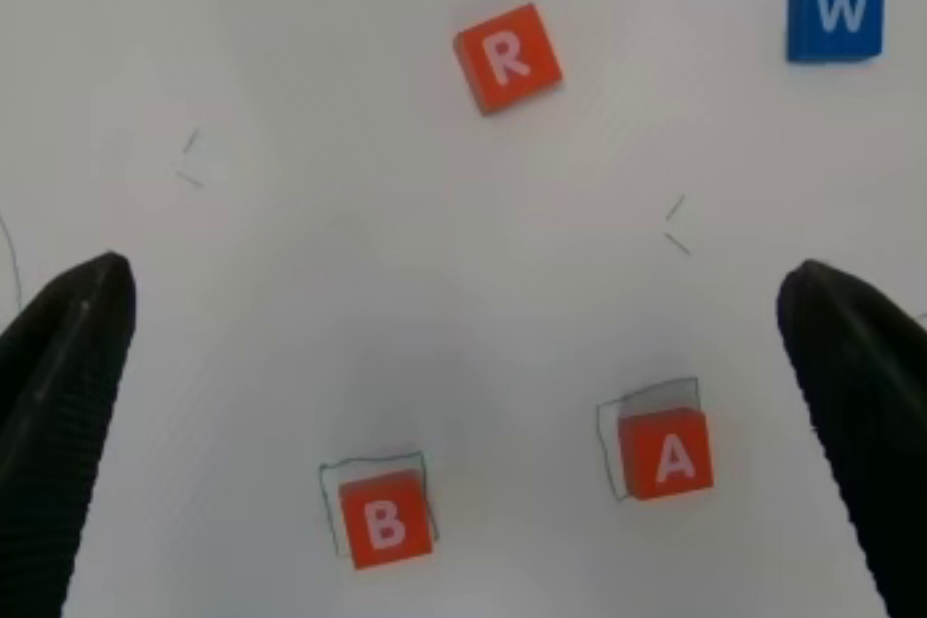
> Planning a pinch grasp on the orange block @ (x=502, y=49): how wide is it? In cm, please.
About 3.1 centimetres.
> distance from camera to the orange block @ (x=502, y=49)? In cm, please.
About 30.6 centimetres.
